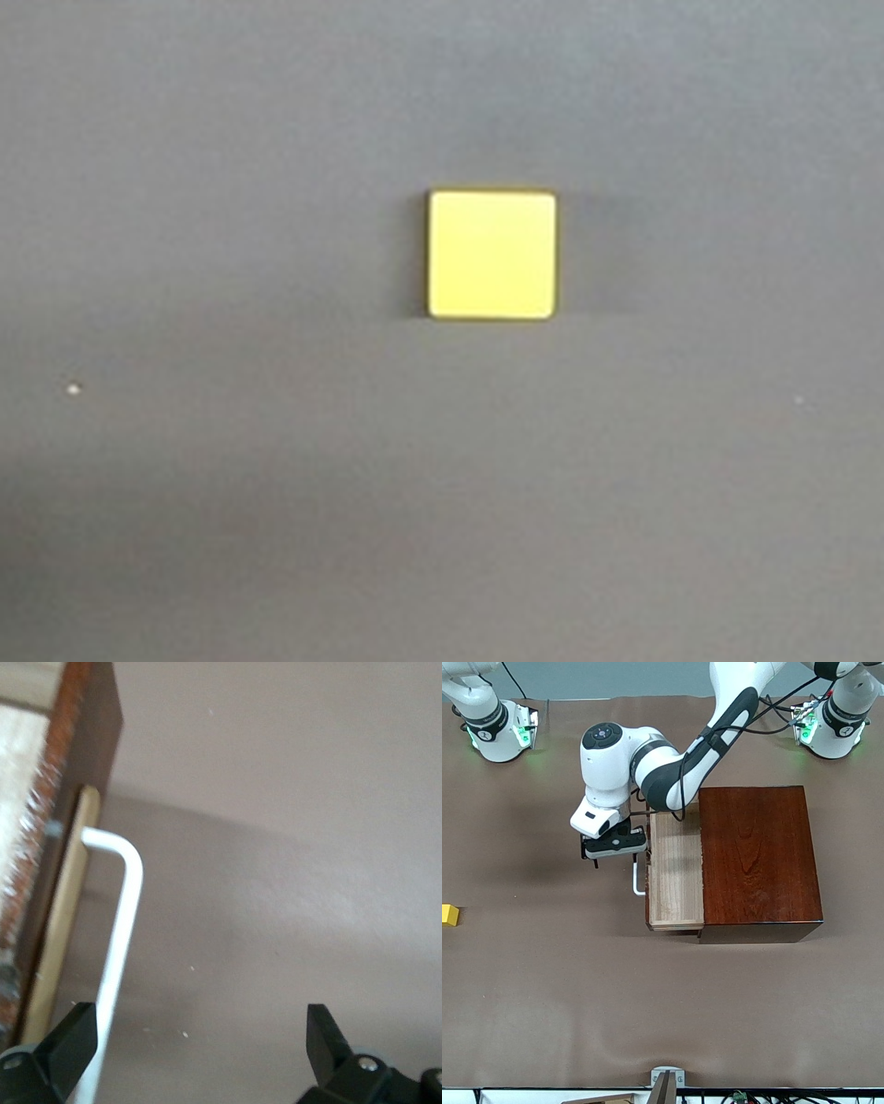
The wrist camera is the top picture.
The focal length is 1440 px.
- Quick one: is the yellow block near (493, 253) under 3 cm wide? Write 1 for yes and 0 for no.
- 0
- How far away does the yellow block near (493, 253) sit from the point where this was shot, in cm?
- 56.5 cm
